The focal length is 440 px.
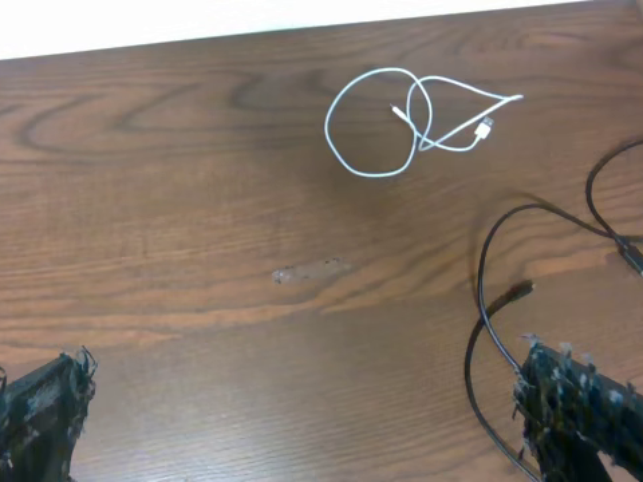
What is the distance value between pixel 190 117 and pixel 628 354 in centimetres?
53.8

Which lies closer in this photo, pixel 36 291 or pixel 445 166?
pixel 36 291

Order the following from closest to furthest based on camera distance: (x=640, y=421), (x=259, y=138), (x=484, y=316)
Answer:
(x=640, y=421), (x=484, y=316), (x=259, y=138)

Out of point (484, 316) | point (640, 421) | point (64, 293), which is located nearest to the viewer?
point (640, 421)

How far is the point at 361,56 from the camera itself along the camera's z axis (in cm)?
54.0

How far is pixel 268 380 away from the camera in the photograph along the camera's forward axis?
0.422 meters

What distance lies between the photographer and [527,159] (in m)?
0.527

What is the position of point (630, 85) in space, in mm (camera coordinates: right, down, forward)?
(390, -198, 575)

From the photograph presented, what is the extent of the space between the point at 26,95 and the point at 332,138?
0.357 metres

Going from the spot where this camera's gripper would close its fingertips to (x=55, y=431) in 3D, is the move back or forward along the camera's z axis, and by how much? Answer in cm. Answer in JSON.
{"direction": "back", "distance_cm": 1.8}

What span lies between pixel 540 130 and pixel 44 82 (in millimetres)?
590

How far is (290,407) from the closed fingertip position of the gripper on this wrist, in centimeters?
34.8

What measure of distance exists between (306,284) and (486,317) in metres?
0.190

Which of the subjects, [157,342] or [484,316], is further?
[484,316]

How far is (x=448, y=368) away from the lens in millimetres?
447

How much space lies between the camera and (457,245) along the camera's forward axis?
48.5 cm

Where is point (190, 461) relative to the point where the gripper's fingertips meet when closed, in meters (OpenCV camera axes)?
(-0.114, 0.170, 0.299)

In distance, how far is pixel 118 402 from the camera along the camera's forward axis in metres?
0.399

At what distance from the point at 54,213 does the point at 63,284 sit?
3.11 inches

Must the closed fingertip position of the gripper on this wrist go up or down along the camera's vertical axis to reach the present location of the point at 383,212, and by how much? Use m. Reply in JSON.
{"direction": "up", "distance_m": 0.066}

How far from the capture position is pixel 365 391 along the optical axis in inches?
16.95

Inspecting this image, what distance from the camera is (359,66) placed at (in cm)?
53.6

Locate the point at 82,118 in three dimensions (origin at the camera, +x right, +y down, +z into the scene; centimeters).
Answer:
(-27.2, -14.0, 47.3)

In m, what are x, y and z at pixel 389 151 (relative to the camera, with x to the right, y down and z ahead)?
(0.077, -0.103, 0.507)

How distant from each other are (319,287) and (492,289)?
185 mm

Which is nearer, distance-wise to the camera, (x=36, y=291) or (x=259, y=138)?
(x=36, y=291)

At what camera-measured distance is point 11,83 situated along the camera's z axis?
1.554 feet
